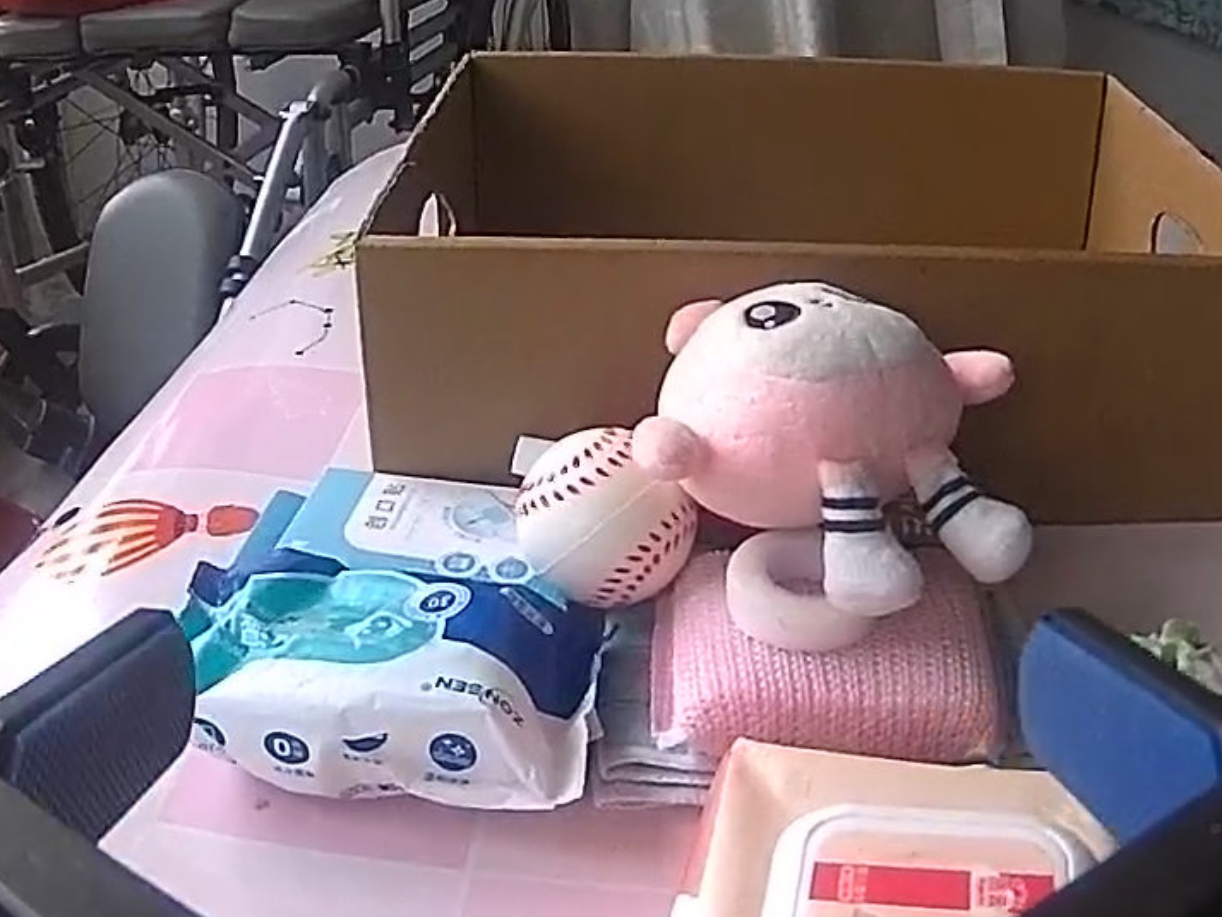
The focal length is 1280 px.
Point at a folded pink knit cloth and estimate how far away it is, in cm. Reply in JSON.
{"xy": [830, 672], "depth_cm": 37.7}
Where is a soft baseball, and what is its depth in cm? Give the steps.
Position in the image: (607, 518)
Edges: (542, 454), (657, 592)
Apparent size = √((657 − 542)² + (592 − 454)²) = 180 px
Physical size ≈ 6.0 cm
Distance = focal length × physical size ÷ apparent size = 1280 × 6.0 ÷ 180 = 42.7 cm
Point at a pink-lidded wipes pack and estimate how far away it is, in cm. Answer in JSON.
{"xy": [916, 869], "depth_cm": 29.6}
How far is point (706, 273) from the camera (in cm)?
46.7
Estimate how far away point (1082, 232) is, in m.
0.748
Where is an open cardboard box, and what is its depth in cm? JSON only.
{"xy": [1140, 383], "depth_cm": 48.4}
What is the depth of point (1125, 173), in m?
0.684
